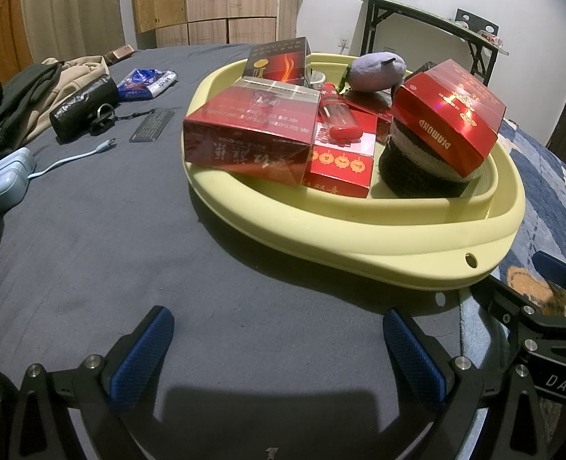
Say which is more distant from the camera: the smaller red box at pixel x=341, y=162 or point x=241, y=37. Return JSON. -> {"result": "point x=241, y=37"}
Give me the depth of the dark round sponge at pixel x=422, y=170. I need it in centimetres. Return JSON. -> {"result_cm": 11.9}
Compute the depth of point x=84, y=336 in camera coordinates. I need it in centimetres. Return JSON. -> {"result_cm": 8.7}
